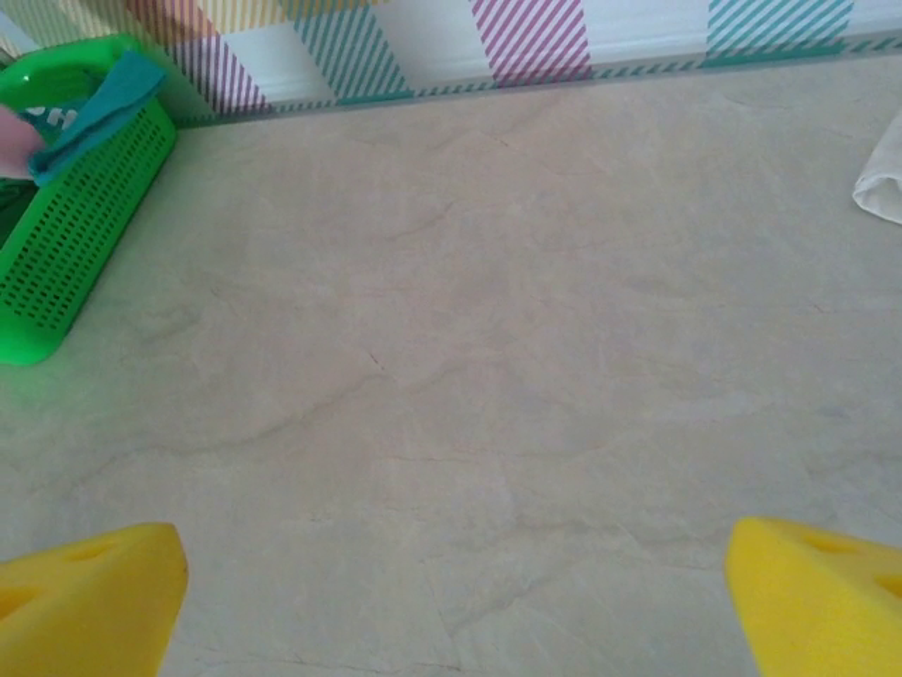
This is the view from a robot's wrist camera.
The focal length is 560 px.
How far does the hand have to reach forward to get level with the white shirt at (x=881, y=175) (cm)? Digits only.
24.5
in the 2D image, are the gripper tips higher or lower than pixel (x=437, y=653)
higher
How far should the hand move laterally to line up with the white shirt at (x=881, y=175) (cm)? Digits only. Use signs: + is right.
23.9
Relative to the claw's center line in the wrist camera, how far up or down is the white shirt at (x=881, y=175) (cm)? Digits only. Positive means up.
2.0
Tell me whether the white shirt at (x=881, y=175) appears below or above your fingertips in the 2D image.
above
